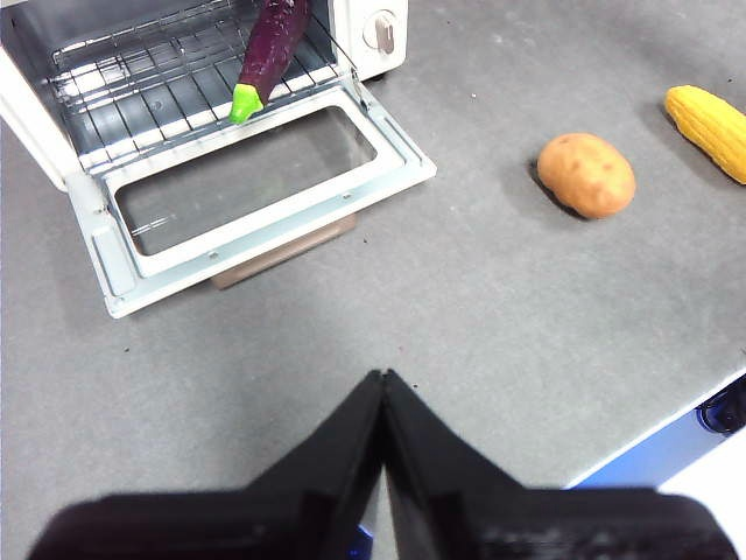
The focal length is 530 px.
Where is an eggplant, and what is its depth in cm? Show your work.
Location: (278, 29)
Edge pixels: (246, 50), (287, 67)
Apparent size = sqrt((287 - 246)^2 + (67 - 50)^2) = 44 px
Real size: about 3.8 cm
Distance = focal length * real size / apparent size = 530 * 3.8 / 44 = 45.8 cm
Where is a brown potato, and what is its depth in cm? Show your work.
Location: (584, 169)
Edge pixels: (552, 140), (621, 209)
Apparent size = sqrt((621 - 552)^2 + (209 - 140)^2) = 98 px
Real size: about 8.9 cm
Distance = focal length * real size / apparent size = 530 * 8.9 / 98 = 48.1 cm
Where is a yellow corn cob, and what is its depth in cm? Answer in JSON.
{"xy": [708, 121], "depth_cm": 51.9}
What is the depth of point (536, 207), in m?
0.506
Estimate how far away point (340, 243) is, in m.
0.487
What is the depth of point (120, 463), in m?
0.389
